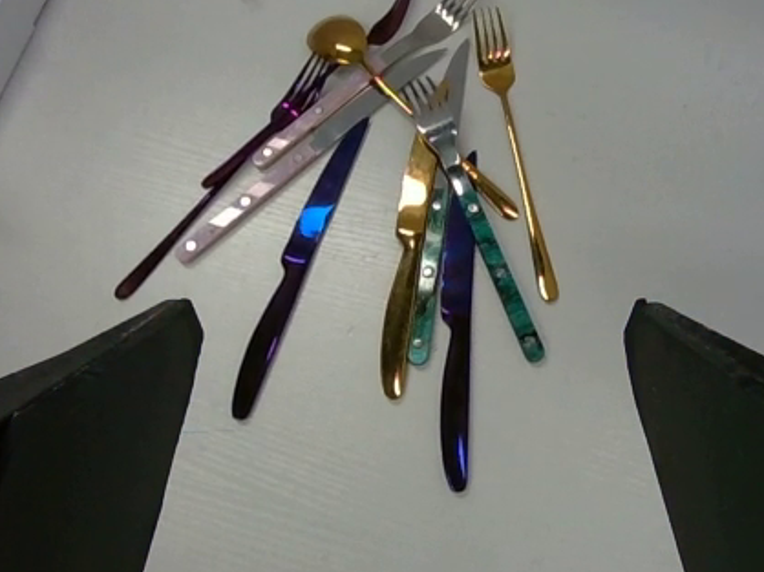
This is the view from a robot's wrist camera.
If a tracker's offset is estimated x minus true x (rightward positive), and it put the estimate on the purple fork at (x=306, y=90) when the truth was the silver fork at (x=435, y=119), is the offset positive or negative?
Negative
If the silver fork at (x=435, y=119) is pushed straight away from the purple fork at (x=306, y=90), which way does the silver fork at (x=435, y=119) slide in the image, left or right?
Right
